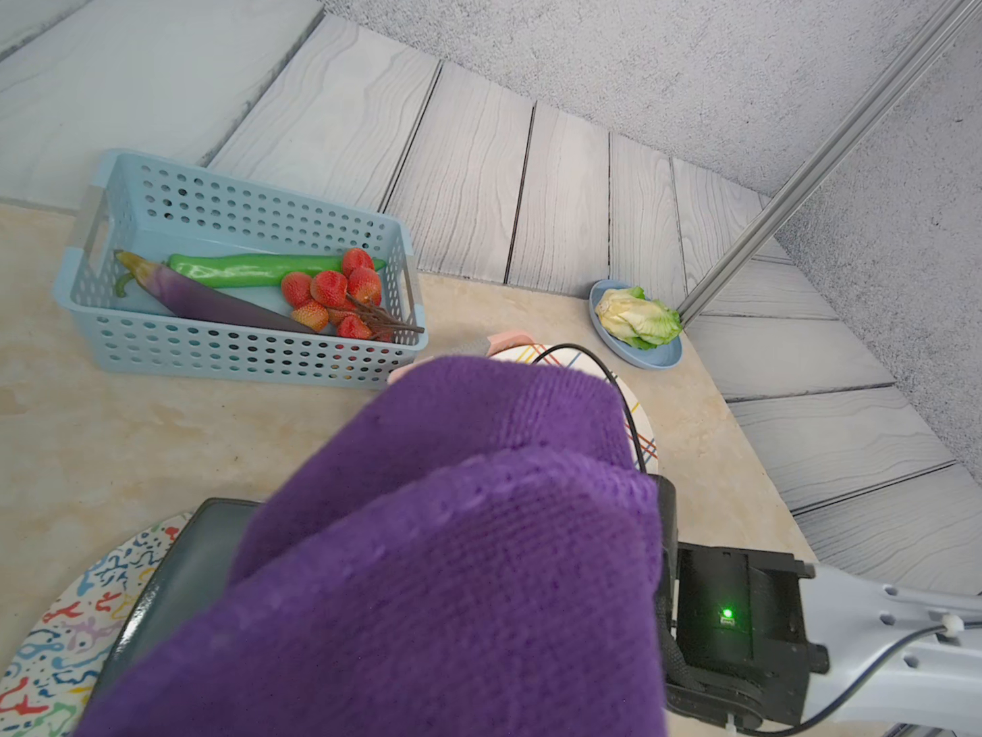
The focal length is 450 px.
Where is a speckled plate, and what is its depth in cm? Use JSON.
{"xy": [42, 694], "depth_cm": 27.9}
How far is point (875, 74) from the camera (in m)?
0.66
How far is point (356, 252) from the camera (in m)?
0.53
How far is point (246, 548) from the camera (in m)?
0.07
